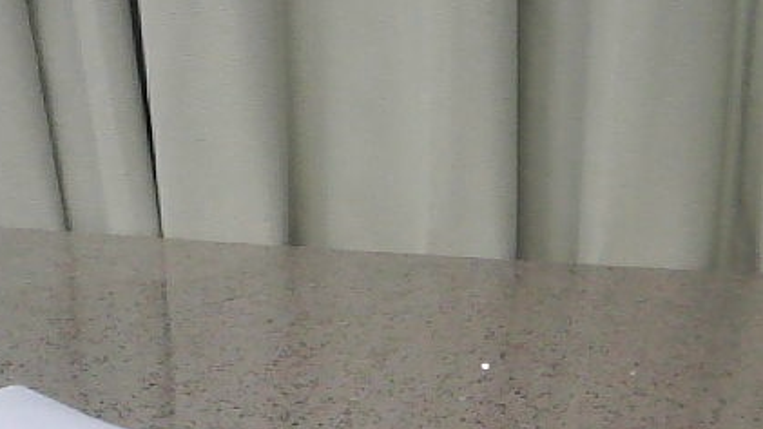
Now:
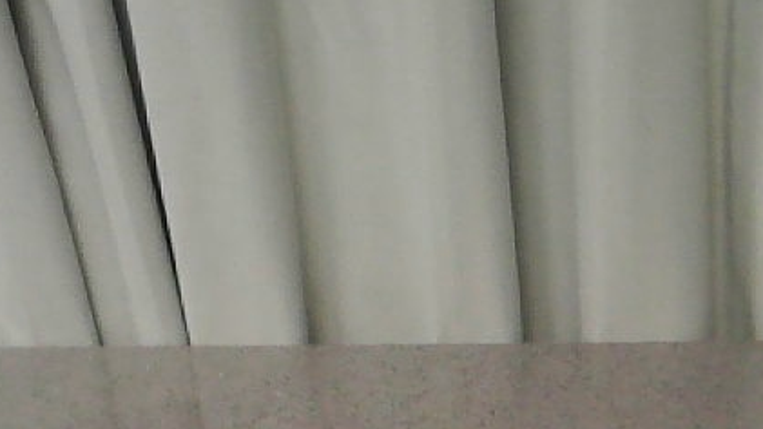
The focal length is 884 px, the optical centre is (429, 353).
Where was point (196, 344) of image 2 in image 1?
[170, 237]
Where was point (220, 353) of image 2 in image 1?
[194, 246]
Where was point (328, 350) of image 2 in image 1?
[310, 251]
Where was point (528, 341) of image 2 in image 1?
[522, 257]
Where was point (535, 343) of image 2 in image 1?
[530, 260]
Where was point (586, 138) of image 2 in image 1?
[601, 40]
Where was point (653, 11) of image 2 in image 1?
out of view
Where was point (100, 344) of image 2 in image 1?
[67, 229]
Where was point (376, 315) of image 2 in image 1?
[363, 222]
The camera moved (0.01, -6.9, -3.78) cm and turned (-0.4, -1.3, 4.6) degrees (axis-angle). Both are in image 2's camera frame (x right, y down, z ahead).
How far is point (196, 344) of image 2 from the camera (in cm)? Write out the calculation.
Same point in image 1: (170, 237)
Lens distortion: small
Without the rotation = (170, 237) rotated by (0.4, 1.3, -4.6) degrees = (183, 252)
Parallax in y = 252 - 344 = -92 px
Pixels from centre = 252 - 353 = -101 px
Depth = (focal length * move down - pixels from centre * move ahead) / parallax = (884 * (-6.9) - (-101) * (-3.78)) / (-92) = (-6099.6 - 381.78) / (-92) = -6481.38 / (-92) = 70.4 cm
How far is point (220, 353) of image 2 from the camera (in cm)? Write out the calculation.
Same point in image 1: (194, 246)
Lens distortion: small
Without the rotation = (194, 246) rotated by (0.4, 1.3, -4.6) degrees = (207, 259)
Parallax in y = 259 - 353 = -94 px
Pixels from centre = 259 - 353 = -94 px
Depth = (focal length * move down - pixels from centre * move ahead) / parallax = (884 * (-6.9) - (-94) * (-3.78)) / (-94) = (-6099.6 - 355.32) / (-94) = -6454.92 / (-94) = 68.7 cm
